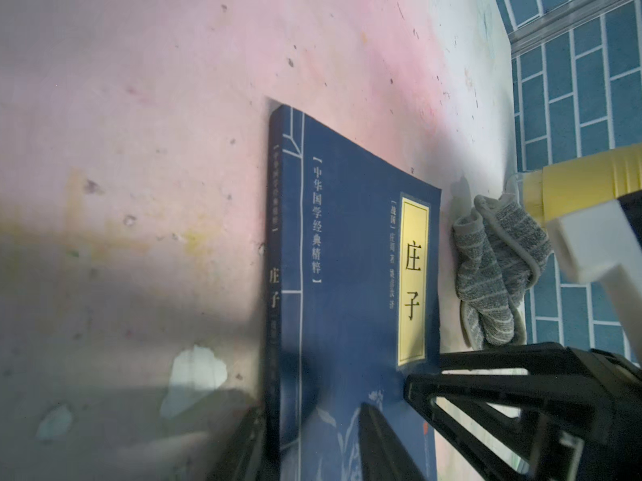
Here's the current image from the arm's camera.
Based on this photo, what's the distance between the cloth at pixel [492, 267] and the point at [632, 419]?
Approximately 16.4 centimetres
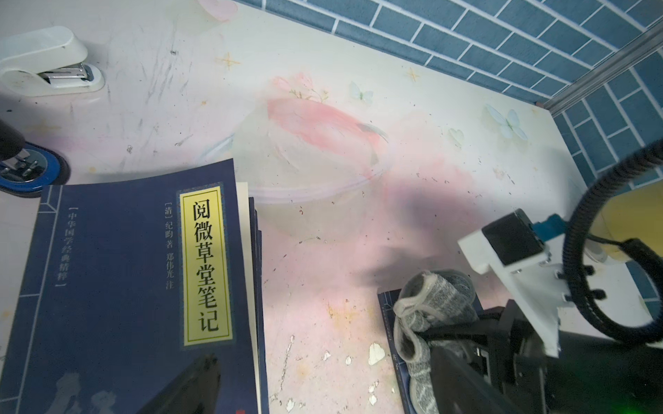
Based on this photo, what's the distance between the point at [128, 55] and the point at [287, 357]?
Approximately 33.7 centimetres
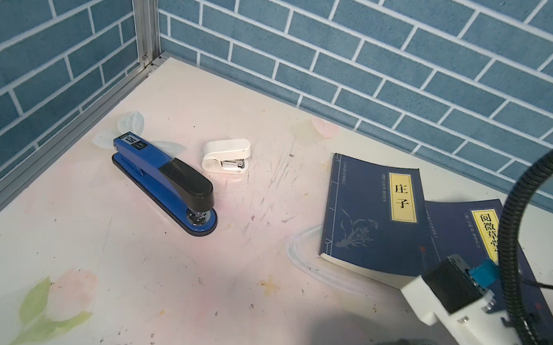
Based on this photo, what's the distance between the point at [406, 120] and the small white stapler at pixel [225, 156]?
Approximately 35.5 centimetres
